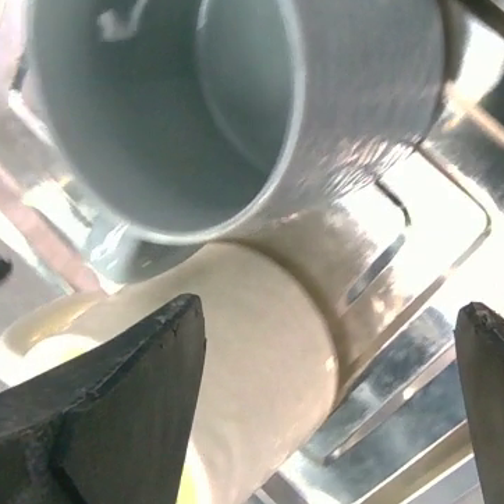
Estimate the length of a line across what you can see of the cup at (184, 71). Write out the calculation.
Actual span ≈ 12.2 cm
Endpoints: (34, 71), (443, 71)
Apparent span = 443 − 34 = 409 px
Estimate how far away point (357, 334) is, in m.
0.25
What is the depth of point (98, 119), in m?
0.18
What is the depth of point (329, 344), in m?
0.25
